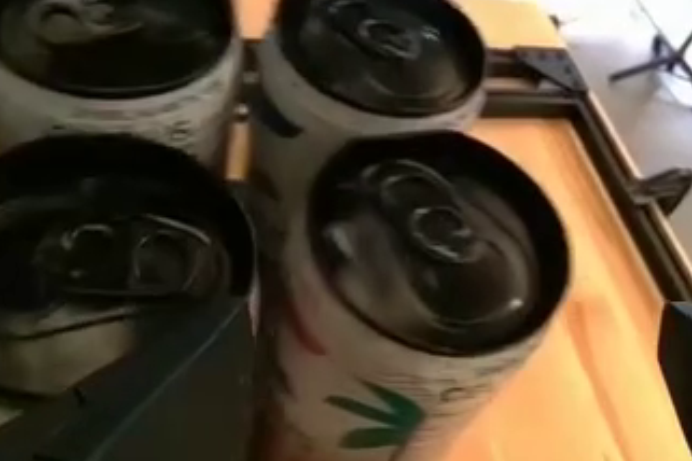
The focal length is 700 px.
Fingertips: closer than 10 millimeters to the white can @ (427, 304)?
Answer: No.
